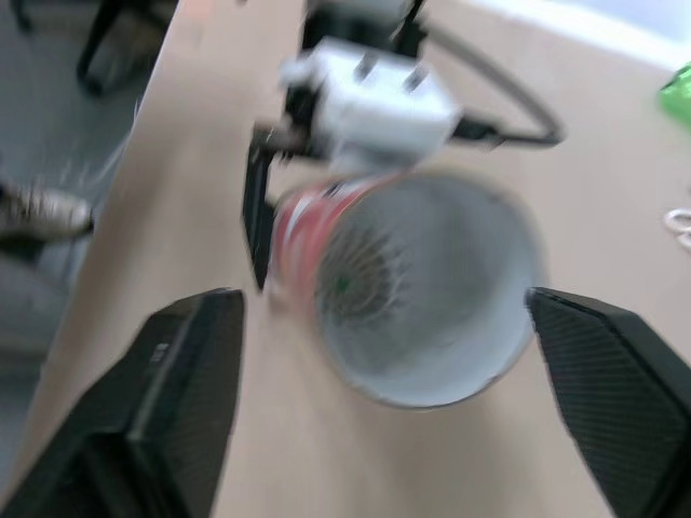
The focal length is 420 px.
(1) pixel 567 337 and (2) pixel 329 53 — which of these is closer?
(1) pixel 567 337

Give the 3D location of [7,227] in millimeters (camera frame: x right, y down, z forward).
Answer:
(-767, -75, 936)

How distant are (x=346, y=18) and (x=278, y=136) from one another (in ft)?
0.211

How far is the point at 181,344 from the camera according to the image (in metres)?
0.065

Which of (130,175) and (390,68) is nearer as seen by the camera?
(390,68)

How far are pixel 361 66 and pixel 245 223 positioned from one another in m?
0.098

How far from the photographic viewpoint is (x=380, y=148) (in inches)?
6.18

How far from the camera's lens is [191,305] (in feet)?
0.251

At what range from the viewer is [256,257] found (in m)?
0.222

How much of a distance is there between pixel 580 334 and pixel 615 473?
0.024m

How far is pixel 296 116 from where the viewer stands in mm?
203

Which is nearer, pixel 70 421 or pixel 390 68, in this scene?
pixel 70 421

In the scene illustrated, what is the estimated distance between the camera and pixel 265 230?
21.7cm

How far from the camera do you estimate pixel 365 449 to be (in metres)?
0.212

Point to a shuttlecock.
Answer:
(348, 277)

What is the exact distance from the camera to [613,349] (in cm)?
7.0

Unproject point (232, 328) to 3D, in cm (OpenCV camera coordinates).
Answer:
(-2.4, 1.4, 8.8)
